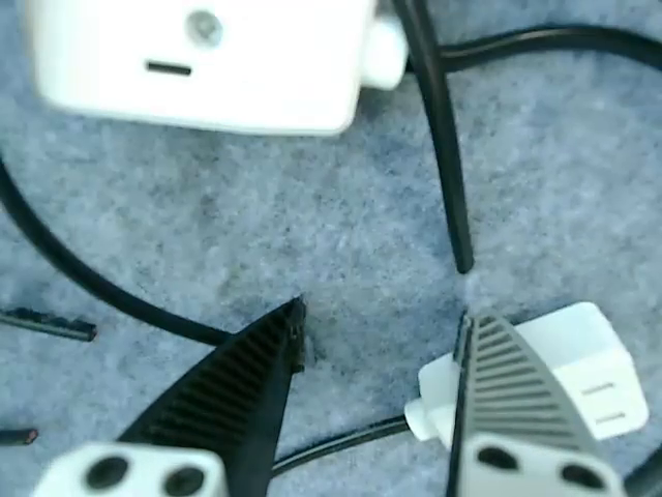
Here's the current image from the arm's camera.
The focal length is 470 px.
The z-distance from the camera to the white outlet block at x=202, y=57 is 7 cm.
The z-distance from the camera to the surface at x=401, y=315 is 12 cm.
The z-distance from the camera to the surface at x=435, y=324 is 13 cm.
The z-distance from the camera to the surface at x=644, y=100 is 10 cm.
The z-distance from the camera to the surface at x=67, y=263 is 10 cm.
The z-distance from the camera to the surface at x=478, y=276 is 12 cm.
